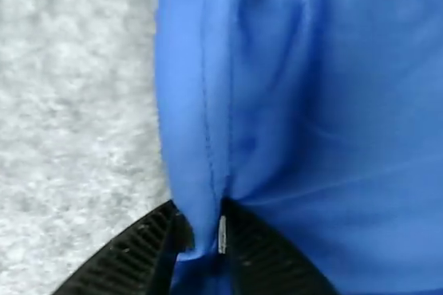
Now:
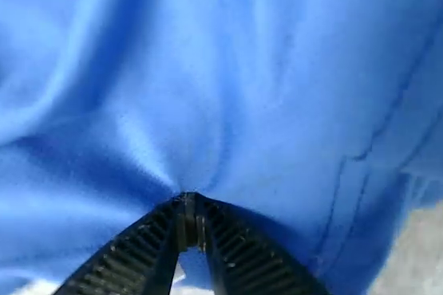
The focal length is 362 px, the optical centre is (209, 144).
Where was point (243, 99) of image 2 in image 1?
out of view
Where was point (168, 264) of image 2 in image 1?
on the gripper
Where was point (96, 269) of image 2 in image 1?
on the gripper
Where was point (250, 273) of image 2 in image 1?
on the gripper
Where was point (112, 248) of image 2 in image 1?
on the gripper
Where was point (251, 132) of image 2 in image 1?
out of view
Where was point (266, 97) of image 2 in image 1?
out of view
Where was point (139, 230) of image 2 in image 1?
on the gripper
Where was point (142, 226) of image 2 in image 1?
on the gripper
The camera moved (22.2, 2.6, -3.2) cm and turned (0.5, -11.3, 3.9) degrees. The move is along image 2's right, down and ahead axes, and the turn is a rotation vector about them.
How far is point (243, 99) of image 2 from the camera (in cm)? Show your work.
Same point in image 1: out of view, so can't triangulate
Depth by eye ≈ 10.5 cm
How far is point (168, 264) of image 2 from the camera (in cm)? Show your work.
Same point in image 1: it moves with the camera, so can't triangulate
Depth by eye ≈ 10.7 cm
